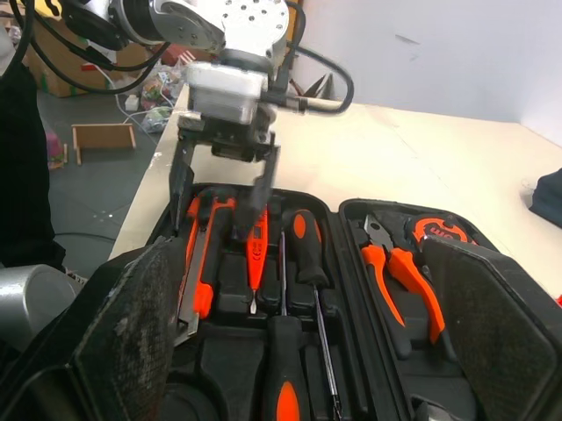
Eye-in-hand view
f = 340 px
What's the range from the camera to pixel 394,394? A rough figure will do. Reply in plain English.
Looks like 19 cm.
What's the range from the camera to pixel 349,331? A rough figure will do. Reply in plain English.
Looks like 22 cm.
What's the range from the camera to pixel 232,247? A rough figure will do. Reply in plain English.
Looks like 27 cm.
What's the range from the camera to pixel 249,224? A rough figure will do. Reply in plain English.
Looks like 28 cm.
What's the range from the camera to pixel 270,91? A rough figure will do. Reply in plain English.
Looks like 24 cm.
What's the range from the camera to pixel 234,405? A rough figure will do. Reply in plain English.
Looks like 17 cm.
